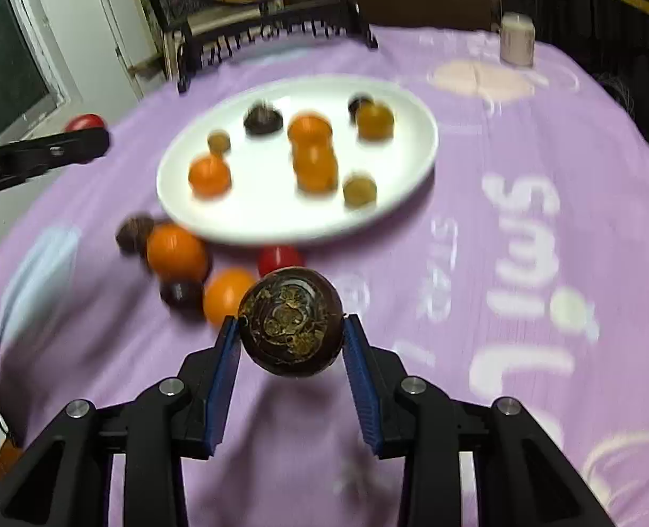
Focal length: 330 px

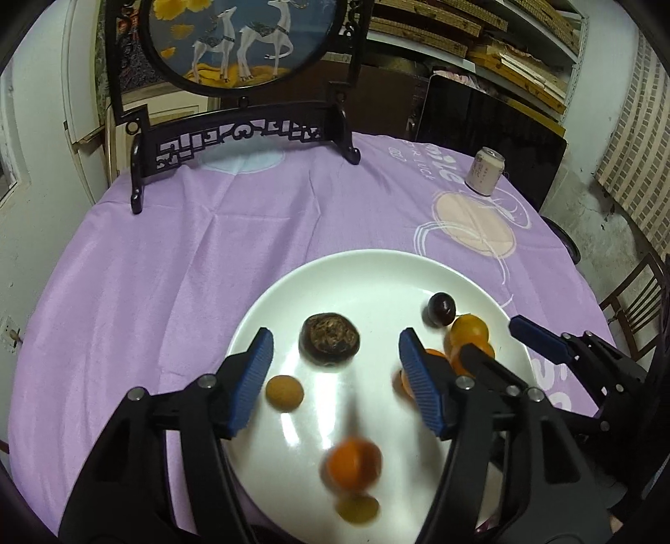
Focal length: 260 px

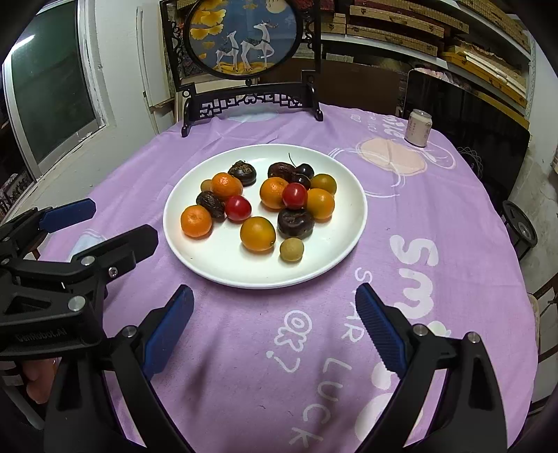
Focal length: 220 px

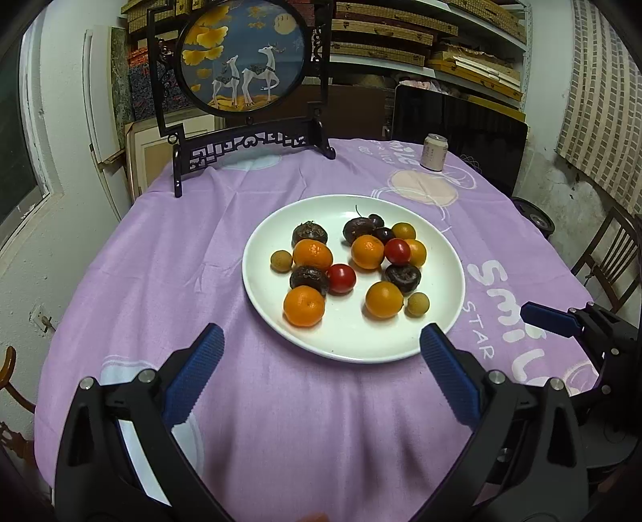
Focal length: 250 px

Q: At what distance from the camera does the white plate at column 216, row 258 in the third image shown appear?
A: 22.9 centimeters
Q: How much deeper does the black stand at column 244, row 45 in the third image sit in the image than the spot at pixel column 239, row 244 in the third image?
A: 15.8 centimeters
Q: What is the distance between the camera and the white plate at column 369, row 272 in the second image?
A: 23.3 centimeters
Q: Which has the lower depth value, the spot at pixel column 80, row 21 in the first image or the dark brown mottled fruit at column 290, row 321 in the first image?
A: the dark brown mottled fruit at column 290, row 321 in the first image
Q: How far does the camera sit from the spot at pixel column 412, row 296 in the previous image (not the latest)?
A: 18.9 centimeters
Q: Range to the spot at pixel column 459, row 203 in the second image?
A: 39.9 centimeters
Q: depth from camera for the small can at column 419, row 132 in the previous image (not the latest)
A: 41.0 centimeters
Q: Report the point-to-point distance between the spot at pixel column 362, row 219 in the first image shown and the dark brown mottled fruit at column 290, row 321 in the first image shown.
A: 10.4 centimeters
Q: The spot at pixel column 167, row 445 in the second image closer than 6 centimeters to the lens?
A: no
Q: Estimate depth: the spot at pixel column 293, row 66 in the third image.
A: 96.0 centimeters
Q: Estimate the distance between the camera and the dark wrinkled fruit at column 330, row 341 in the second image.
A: 17.4 centimeters
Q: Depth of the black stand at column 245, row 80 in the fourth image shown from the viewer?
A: 41.3 centimeters
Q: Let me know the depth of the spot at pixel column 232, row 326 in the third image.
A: 18.3 centimeters
